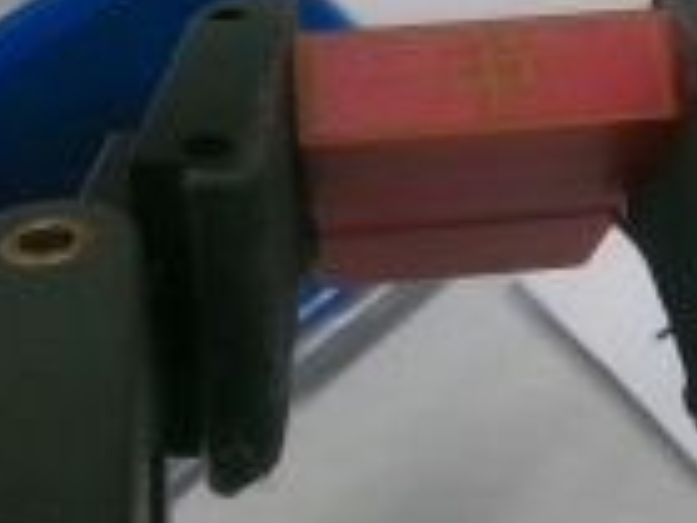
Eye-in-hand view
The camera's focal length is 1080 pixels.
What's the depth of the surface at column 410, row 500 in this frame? Roughly 7.3 inches from the viewpoint.
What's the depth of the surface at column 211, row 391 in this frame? Roughly 3.5 inches from the viewpoint.
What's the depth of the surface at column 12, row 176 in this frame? Roughly 7.5 inches from the viewpoint.
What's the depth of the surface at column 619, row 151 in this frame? Roughly 4.1 inches from the viewpoint.
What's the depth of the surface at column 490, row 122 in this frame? Roughly 3.9 inches from the viewpoint.
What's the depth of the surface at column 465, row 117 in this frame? Roughly 3.9 inches from the viewpoint.
